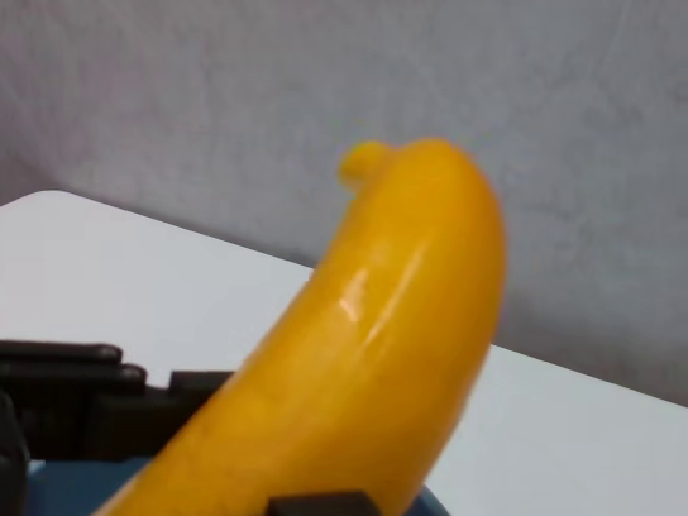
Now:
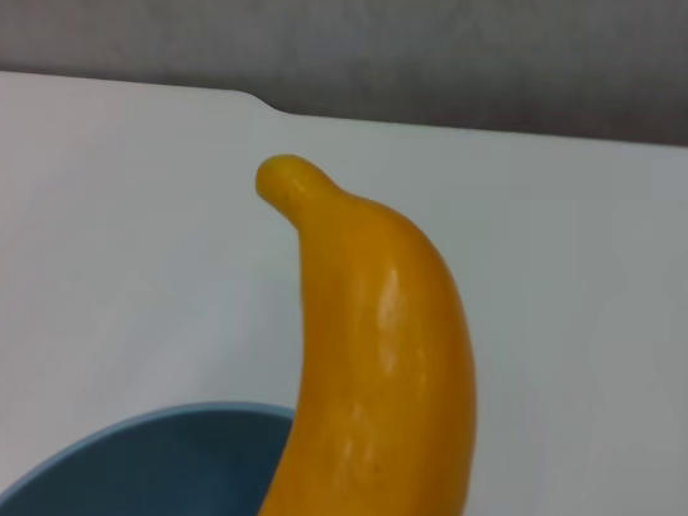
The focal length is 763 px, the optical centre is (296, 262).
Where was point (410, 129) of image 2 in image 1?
[518, 358]
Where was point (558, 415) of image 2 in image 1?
out of view
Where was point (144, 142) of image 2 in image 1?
[275, 312]
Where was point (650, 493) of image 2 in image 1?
out of view
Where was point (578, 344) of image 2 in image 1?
out of view
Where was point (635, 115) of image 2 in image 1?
out of view
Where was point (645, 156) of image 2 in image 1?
out of view
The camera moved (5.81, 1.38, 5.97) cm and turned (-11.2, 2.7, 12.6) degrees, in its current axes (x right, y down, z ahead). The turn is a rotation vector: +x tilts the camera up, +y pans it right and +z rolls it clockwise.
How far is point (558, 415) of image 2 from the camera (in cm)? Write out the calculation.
Match in image 1: out of view, so can't triangulate
Estimated depth ≈ 31.0 cm
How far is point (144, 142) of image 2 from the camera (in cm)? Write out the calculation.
Match in image 1: (275, 312)
Lens distortion: small
Corrected for the turn = (275, 312) rotated by (11.2, -2.7, -12.6) degrees = (234, 171)
Parallax in x = 234 − 144 = 90 px
Pixels from centre = 234 − 296 = -62 px
Depth = (focal length × move right − pixels from centre × move ahead) / parallax = (763 × 5.81 − (-62) × 5.97) / 90 = (4433.03 − (-370.14)) / 90 = 4803.17 / 90 = 53.4 cm
